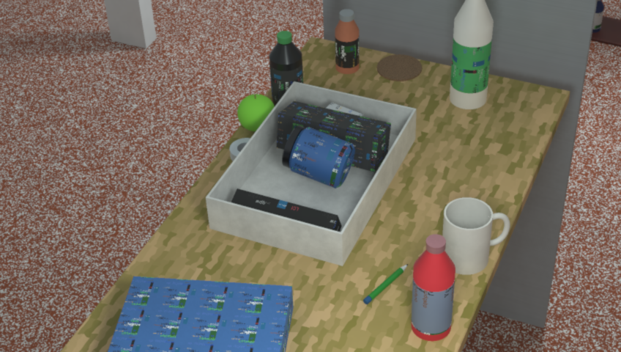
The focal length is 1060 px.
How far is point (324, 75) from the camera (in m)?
2.27
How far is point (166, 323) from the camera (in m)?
1.67
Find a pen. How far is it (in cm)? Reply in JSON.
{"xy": [384, 284], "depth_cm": 177.4}
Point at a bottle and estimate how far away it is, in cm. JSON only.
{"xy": [284, 65], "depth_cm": 210.8}
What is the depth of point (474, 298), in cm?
175.6
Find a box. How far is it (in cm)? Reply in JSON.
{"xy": [341, 127], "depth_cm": 197.7}
